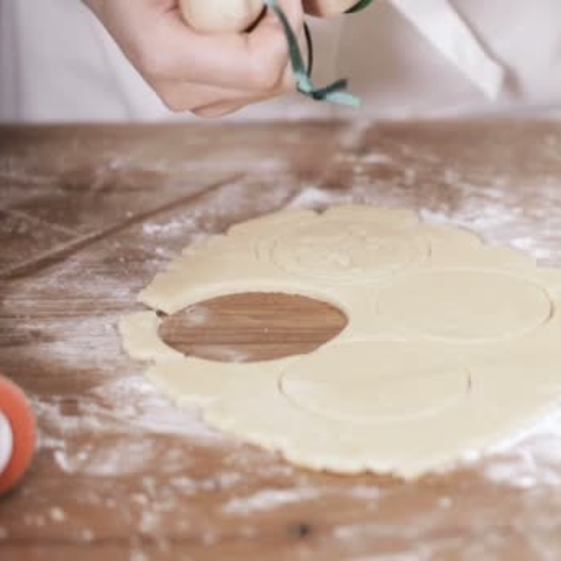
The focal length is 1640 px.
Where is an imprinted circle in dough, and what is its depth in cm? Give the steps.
Location: (376, 381)
Edges: (281, 383), (469, 381)
Size in pixels = √((469 - 281)² + (383 - 381)²) = 188 px
True size ≈ 8.9 cm
Depth = focal length · true size / size in pixels = 1640 · 8.9 / 188 = 77.6 cm
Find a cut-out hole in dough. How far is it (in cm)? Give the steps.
Location: (251, 327)
Edges: (159, 333), (346, 322)
Size in pixels = √((346 - 159)² + (333 - 322)²) = 187 px
True size ≈ 9.4 cm
Depth = focal length · true size / size in pixels = 1640 · 9.4 / 187 = 82.4 cm
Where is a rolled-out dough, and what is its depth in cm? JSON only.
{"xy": [396, 345], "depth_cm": 79.8}
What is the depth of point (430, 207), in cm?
94.7
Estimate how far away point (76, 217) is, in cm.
92.9
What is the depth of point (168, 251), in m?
0.894
